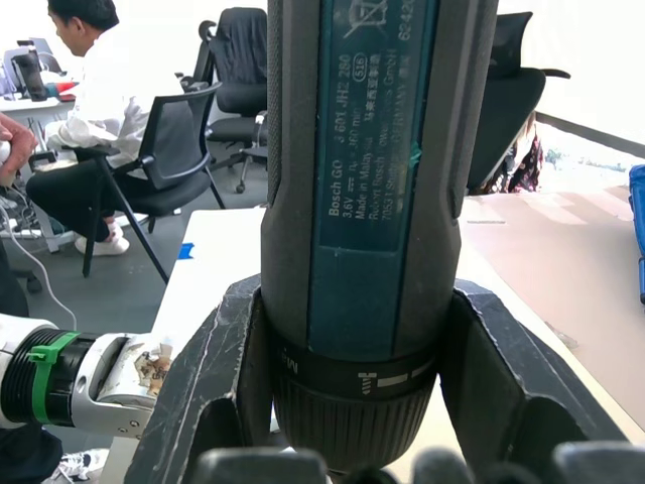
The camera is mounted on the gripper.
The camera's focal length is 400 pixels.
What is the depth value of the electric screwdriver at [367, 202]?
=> ~60 mm.
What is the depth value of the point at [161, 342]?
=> ~241 mm.
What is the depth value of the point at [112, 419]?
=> ~222 mm.
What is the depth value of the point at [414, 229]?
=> ~61 mm.
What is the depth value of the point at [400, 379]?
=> ~72 mm.
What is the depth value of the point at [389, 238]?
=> ~61 mm.
